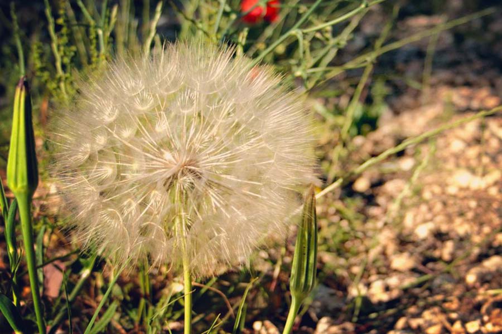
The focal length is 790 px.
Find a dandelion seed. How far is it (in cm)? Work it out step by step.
Pixel: (182, 157)
Edges: (53, 171), (312, 144)
Size in the image = sqrt((312 - 53)^2 + (171 - 144)^2) = 260 px
Real size ≈ 10.5 cm
Depth = focal length * real size / size in the image = 790 * 10.5 / 260 = 31.9 cm
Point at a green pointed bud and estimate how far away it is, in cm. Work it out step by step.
Pixel: (22, 146)
Edges: (22, 78), (22, 195)
Size in the image = 195 - 78 = 117 px
Real size ≈ 3.9 cm
Depth = focal length * real size / size in the image = 790 * 3.9 / 117 = 26.3 cm
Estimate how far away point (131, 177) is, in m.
0.316
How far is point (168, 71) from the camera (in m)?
0.321
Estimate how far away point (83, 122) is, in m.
0.320
